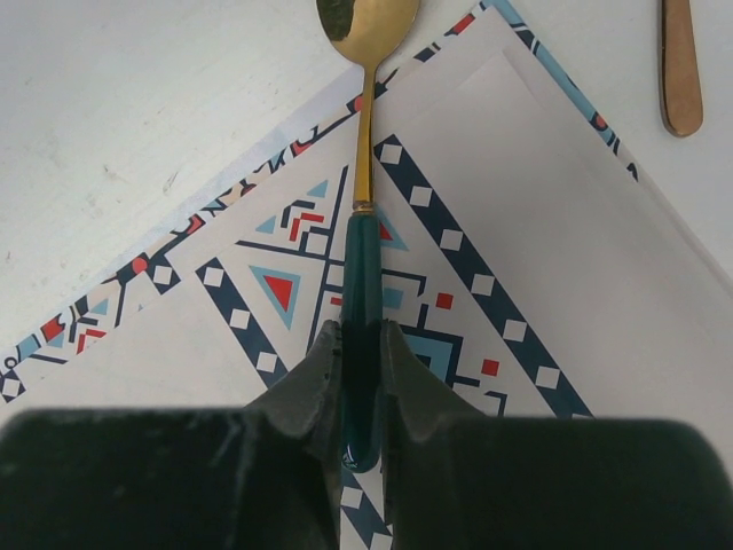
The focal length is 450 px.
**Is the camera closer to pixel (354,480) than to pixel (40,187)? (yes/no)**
Yes

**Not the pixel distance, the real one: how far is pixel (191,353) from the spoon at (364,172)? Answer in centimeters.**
9.1cm

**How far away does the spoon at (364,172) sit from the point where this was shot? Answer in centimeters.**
15.2cm

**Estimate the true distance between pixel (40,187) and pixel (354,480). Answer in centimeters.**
16.7cm

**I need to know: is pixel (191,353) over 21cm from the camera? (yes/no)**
No

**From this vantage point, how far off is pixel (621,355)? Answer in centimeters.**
14.3cm

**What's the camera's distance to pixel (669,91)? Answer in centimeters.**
14.4cm

